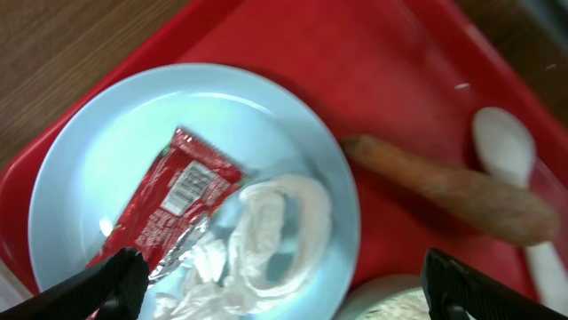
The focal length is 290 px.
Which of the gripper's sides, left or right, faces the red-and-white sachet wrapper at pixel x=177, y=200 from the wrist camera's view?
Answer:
left
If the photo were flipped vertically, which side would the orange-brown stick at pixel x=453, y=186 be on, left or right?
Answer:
right
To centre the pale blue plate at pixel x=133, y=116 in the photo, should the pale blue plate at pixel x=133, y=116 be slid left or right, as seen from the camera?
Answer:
right
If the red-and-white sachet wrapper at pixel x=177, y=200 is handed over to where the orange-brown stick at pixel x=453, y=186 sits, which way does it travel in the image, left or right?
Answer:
right
